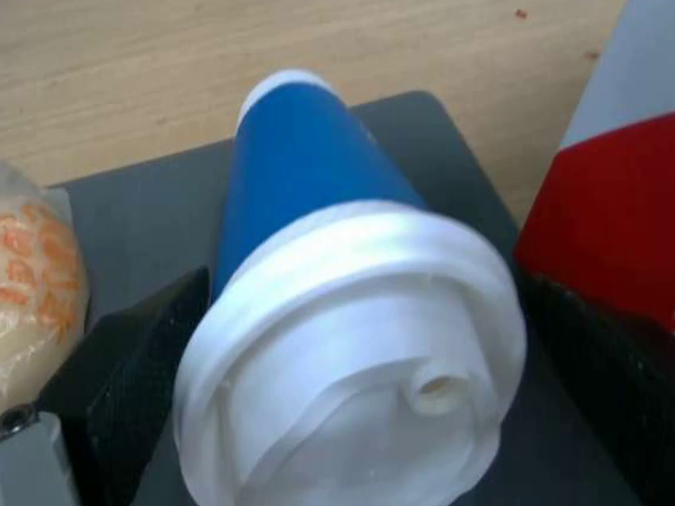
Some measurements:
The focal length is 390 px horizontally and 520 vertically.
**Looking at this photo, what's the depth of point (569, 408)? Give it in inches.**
5.9 in, roughly.

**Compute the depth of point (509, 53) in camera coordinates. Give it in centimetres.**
It's 28.5 cm away.

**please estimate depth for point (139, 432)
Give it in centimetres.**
Approximately 8.4 cm.

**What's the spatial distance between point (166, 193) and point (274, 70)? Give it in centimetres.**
roughly 11.0 cm

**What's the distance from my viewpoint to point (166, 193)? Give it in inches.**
Maybe 8.3 in.

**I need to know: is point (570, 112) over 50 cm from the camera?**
No.

